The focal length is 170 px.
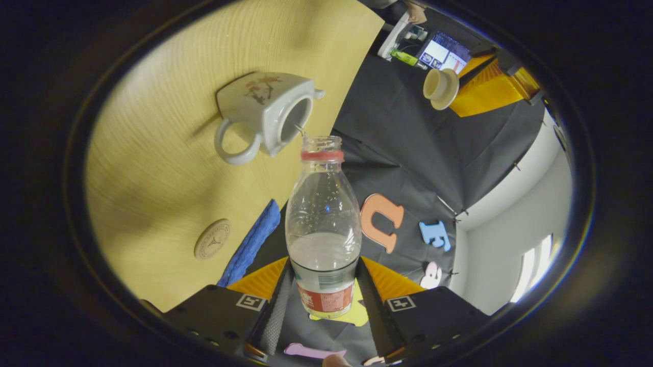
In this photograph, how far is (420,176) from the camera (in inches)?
46.01

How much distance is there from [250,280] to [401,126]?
1.120 m

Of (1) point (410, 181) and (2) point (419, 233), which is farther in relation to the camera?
(1) point (410, 181)

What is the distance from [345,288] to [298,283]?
0.040m

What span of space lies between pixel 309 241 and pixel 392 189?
3.388 ft

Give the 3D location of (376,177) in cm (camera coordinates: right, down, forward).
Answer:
(31.4, -7.3, 101.8)

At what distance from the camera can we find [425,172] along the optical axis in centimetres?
113.2

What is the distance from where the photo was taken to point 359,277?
0.387ft

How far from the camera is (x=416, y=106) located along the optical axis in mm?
764

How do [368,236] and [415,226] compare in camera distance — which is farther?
[415,226]

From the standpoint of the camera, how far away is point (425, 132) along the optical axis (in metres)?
0.880

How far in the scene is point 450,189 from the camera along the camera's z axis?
1171mm

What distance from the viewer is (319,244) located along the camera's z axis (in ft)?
0.332

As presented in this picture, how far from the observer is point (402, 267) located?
29.88 inches

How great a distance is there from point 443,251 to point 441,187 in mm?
625

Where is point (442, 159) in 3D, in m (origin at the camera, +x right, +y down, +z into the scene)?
(0.860, -0.240, 0.986)

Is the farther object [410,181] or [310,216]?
[410,181]
